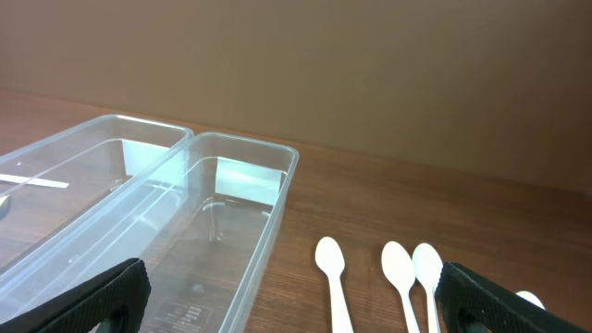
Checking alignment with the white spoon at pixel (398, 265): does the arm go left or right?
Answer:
Going by the photo, right.
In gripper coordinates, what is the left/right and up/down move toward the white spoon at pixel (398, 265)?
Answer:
It's 12.1 cm right and 17.9 cm down.
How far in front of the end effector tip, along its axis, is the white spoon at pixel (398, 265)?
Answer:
19.8 cm.
